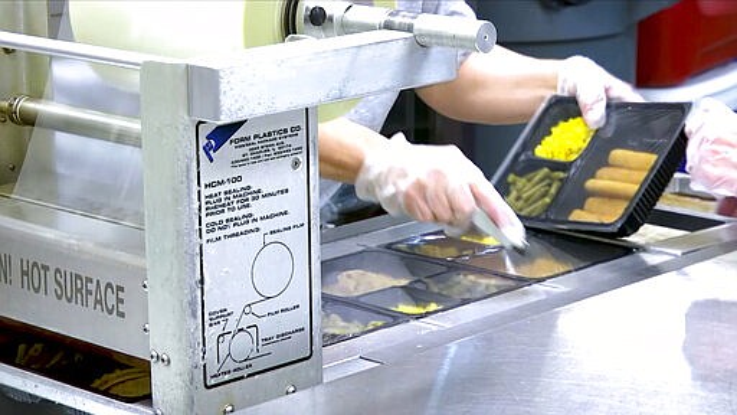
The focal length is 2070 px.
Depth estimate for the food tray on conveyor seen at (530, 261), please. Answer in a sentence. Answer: The food tray on conveyor seen at (530, 261) is at a depth of 1.94 meters.
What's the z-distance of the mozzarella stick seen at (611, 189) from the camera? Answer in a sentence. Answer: In this image, the depth of the mozzarella stick seen at (611, 189) is roughly 2.03 meters.
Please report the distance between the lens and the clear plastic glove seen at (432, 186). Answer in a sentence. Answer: In this image, the depth of the clear plastic glove seen at (432, 186) is roughly 1.96 meters.
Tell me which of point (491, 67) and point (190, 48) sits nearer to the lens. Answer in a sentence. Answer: Comparing how far point (491, 67) and point (190, 48) are from the camera, the nearer is point (190, 48).
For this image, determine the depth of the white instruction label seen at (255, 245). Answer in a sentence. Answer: Seen from the camera, the white instruction label seen at (255, 245) lies at a depth of 1.50 meters.
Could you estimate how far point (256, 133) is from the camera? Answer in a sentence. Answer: Relative to the camera, point (256, 133) sits at a depth of 1.49 meters.
